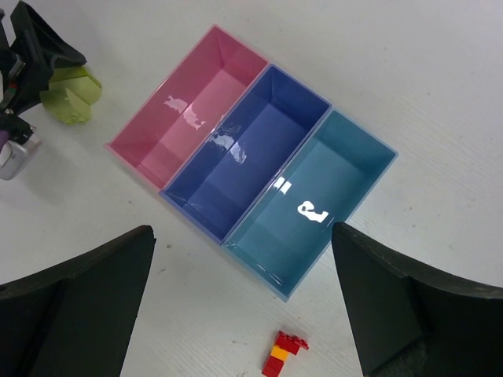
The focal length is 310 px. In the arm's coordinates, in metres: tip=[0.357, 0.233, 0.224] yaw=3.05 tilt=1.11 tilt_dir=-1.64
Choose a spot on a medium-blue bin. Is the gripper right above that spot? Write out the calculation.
Medium-blue bin: pixel (284, 235)
Spot straight below the gripper: (257, 250)
Offset right in the image: about 0.029 m
Offset up in the image: about 0.016 m
Image right, in the arm's axes = (cos(yaw), sin(yaw)) = (cos(3.05), sin(3.05)) = (-0.996, 0.091)
Image up, in the arm's axes = (-sin(yaw), cos(yaw)) = (-0.091, -0.996)
Move = offset right * image right + offset up * image up = 0.029 * (-0.996, 0.091) + 0.016 * (-0.091, -0.996) = (-0.030, -0.013) m
New position = tip + move = (0.357, 0.233) + (-0.030, -0.013) = (0.327, 0.220) m
Distance to move = sqrt((-0.030)^2 + (-0.013)^2) = 0.033 m
Lined up (within 0.02 m)? 0.033 >= 0.02, so no
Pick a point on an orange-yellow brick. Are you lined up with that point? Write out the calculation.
Orange-yellow brick: pixel (278, 353)
Spot straight below the gripper: (257, 250)
Offset right in the image: about 0.019 m
Offset up in the image: about -0.102 m
Image right, in the arm's axes = (cos(yaw), sin(yaw)) = (cos(3.05), sin(3.05)) = (-0.996, 0.091)
Image up, in the arm's axes = (-sin(yaw), cos(yaw)) = (-0.091, -0.996)
Move = offset right * image right + offset up * image up = 0.019 * (-0.996, 0.091) + (-0.102) * (-0.091, -0.996) = (-0.010, 0.103) m
New position = tip + move = (0.357, 0.233) + (-0.010, 0.103) = (0.347, 0.336) m
Distance to move = sqrt((-0.010)^2 + 0.103^2) = 0.103 m
Lined up (within 0.02 m)? 0.103 >= 0.02, so no
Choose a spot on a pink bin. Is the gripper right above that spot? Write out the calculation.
Pink bin: pixel (203, 88)
Spot straight below the gripper: (257, 250)
Offset right in the image: about -0.063 m
Offset up in the image: about 0.192 m
Image right, in the arm's axes = (cos(yaw), sin(yaw)) = (cos(3.05), sin(3.05)) = (-0.996, 0.091)
Image up, in the arm's axes = (-sin(yaw), cos(yaw)) = (-0.091, -0.996)
Move = offset right * image right + offset up * image up = -0.063 * (-0.996, 0.091) + 0.192 * (-0.091, -0.996) = (0.045, -0.197) m
New position = tip + move = (0.357, 0.233) + (0.045, -0.197) = (0.402, 0.036) m
Distance to move = sqrt(0.045^2 + (-0.197)^2) = 0.202 m
Lined up (within 0.02 m)? 0.202 >= 0.02, so no
